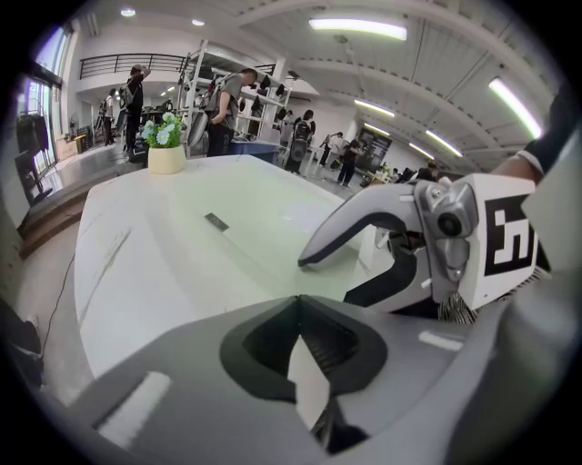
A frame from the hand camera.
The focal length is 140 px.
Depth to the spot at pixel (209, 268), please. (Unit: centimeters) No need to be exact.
17 centimeters
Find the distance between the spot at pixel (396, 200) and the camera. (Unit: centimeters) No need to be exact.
9 centimeters
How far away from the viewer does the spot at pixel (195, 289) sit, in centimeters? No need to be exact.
14 centimeters
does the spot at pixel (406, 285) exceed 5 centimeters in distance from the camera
yes
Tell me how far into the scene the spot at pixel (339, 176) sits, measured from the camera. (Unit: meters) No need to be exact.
3.76 meters
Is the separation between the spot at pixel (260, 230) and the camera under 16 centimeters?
no
